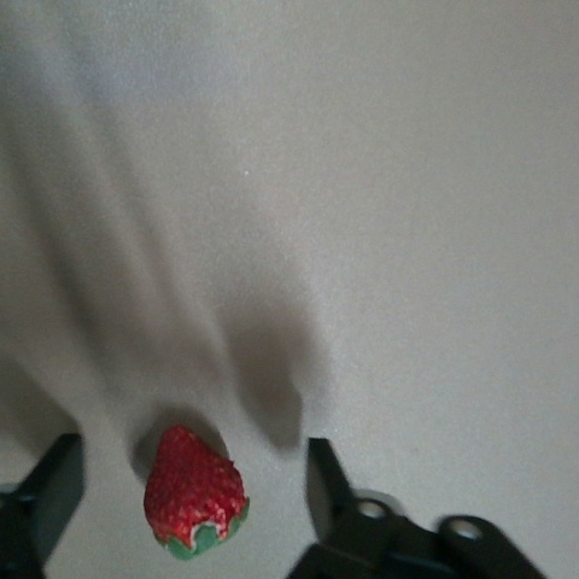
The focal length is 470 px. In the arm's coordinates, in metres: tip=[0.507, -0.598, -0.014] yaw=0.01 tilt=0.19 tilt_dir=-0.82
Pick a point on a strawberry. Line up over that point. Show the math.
Strawberry: pixel (194, 503)
Going straight down, the gripper lands at: (195, 471)
Offset right in the picture ≈ -0.002 m
Offset up in the picture ≈ 0.012 m, after correcting for the viewing angle (in raw pixels, the point is below the landing spot)
Picture right, in the arm's axes = (cos(yaw), sin(yaw)) = (cos(0.01), sin(0.01)) = (1.000, 0.010)
Picture up, in the arm's axes = (-sin(yaw), cos(yaw)) = (-0.010, 1.000)
Move = offset right × picture right + offset up × picture up = -0.002 × (1.000, 0.010) + 0.012 × (-0.010, 1.000) = (-0.002, 0.012) m
Target = tip + move = (0.507, -0.598) + (-0.002, 0.012) = (0.505, -0.586) m
Length of the move = √((-0.002)² + 0.012²) = 0.012 m
Lined up already (within 0.02 m)? 0.012 < 0.02, so yes
